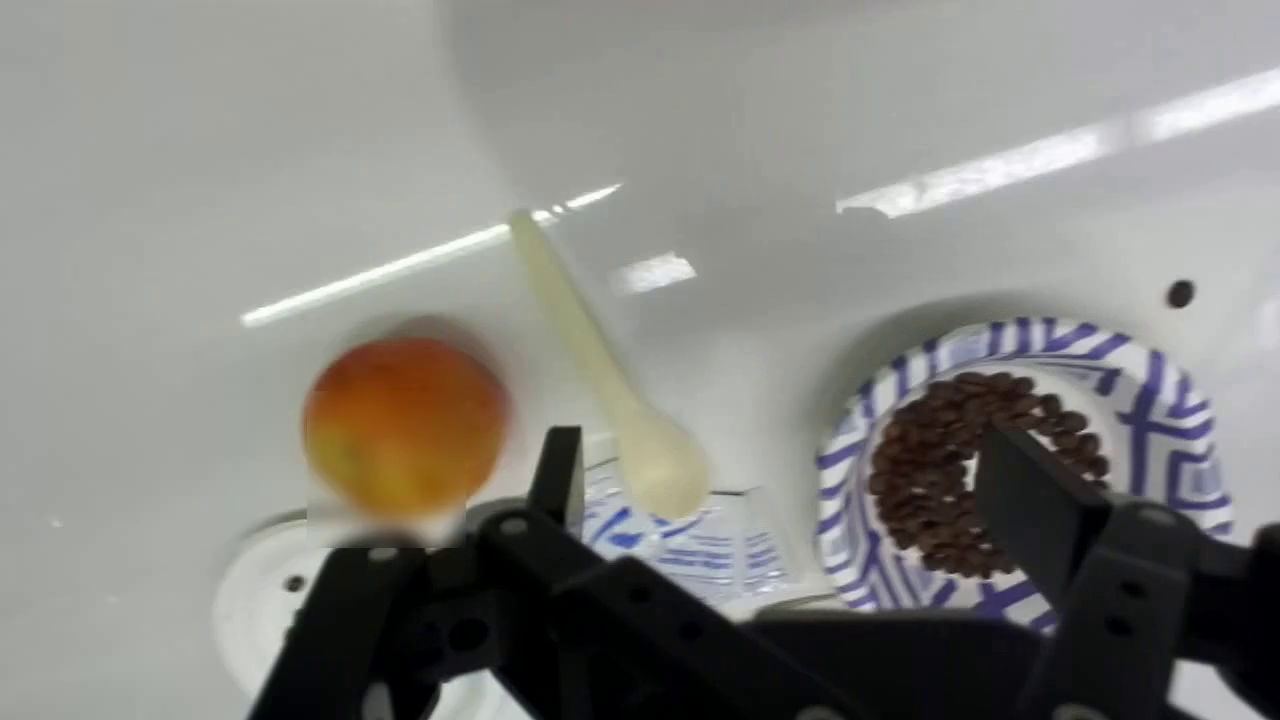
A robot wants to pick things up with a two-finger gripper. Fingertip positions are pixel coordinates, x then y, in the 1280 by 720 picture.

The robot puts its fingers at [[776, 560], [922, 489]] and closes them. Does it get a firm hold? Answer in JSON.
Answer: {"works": true}

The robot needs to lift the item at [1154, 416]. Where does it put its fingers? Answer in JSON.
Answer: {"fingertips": [[876, 318], [926, 386]]}

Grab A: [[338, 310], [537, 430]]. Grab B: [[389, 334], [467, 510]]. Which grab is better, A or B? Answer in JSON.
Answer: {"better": "B", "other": "slips"}

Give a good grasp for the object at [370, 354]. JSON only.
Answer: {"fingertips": [[322, 347], [484, 504]]}

